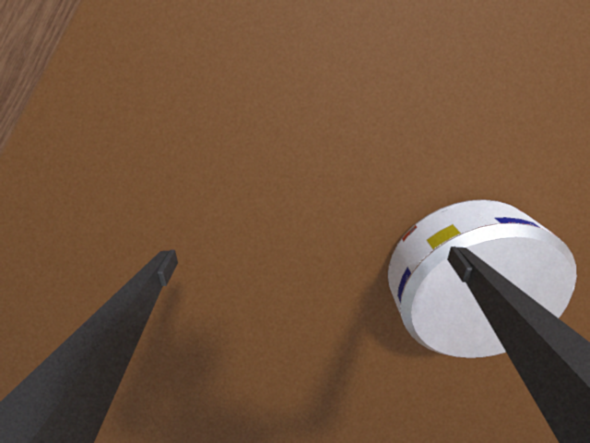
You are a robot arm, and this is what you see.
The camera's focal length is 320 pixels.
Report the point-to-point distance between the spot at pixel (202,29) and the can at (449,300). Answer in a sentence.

The vector from the spot at pixel (202,29) to the can at (449,300) has a length of 168 mm.

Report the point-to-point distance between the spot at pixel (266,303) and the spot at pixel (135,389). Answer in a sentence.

The vector from the spot at pixel (266,303) to the spot at pixel (135,389) has a length of 134 mm.

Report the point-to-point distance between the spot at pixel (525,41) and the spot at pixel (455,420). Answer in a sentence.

The vector from the spot at pixel (525,41) to the spot at pixel (455,420) has a length of 269 mm.

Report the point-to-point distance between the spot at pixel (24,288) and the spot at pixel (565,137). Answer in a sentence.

The vector from the spot at pixel (24,288) to the spot at pixel (565,137) has a length of 314 mm.

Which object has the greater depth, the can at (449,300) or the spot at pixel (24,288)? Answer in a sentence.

Of the can at (449,300) and the spot at pixel (24,288), the one farther from the camera is the spot at pixel (24,288).

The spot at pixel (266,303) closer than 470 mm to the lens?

yes

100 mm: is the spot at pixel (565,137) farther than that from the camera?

yes

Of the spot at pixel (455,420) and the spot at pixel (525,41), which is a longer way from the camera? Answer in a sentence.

Of the two, the spot at pixel (455,420) and the spot at pixel (525,41), the farther is the spot at pixel (455,420).

